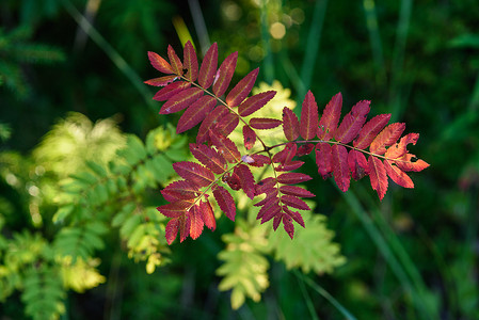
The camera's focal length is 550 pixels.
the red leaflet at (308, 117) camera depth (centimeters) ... 44
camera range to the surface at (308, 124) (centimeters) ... 44
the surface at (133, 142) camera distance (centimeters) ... 57
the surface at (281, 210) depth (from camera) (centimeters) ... 43
